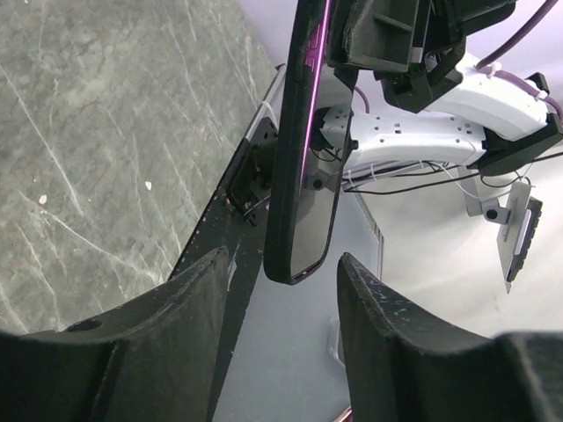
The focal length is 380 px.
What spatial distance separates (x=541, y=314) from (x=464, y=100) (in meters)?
1.416

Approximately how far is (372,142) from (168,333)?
1.434 feet

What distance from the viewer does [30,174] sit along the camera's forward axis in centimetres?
29.6

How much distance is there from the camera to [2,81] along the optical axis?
29.4 cm

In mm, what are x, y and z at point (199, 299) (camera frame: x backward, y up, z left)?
(-104, -24, 22)

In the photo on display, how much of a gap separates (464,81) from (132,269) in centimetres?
38.2

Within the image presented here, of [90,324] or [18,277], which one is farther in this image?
[18,277]

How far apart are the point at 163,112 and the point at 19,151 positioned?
17.0 cm

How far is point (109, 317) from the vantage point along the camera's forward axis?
0.274 feet

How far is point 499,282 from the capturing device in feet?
4.394

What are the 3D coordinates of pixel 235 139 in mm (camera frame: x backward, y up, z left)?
(-548, 103, 65)

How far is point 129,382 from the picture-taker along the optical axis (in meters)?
0.063

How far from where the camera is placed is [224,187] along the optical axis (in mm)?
499

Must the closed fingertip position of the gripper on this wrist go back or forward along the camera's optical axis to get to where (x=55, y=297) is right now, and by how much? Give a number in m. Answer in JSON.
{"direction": "forward", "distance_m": 0.140}

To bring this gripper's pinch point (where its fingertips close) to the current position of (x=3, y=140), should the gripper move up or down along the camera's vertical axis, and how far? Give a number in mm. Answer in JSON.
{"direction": "up", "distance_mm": 70}

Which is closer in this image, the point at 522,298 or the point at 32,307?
the point at 32,307

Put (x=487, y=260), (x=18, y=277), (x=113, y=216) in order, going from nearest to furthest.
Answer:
(x=18, y=277), (x=113, y=216), (x=487, y=260)

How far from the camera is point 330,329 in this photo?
65.7 cm

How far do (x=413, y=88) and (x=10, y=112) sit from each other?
33.2 centimetres

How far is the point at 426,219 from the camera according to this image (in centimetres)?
115.9

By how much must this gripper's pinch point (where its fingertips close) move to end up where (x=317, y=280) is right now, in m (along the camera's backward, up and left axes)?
(-0.513, -0.104, -0.063)

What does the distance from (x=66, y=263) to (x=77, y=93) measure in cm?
15.4

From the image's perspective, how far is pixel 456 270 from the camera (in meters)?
1.327

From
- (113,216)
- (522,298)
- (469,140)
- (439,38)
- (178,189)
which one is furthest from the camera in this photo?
(522,298)

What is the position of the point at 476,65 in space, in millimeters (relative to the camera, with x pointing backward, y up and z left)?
(-401, 158, -212)

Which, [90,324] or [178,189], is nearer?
[90,324]

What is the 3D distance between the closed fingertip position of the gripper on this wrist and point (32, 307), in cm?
22.3
